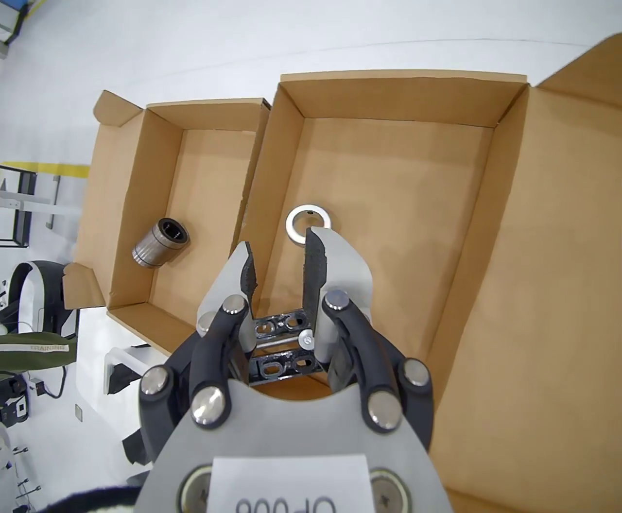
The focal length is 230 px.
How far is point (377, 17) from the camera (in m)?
0.273
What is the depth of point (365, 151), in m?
0.251
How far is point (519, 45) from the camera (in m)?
0.203
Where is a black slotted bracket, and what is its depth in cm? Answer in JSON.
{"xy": [285, 367], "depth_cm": 21.7}
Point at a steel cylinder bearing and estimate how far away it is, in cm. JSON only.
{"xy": [161, 242], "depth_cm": 32.2}
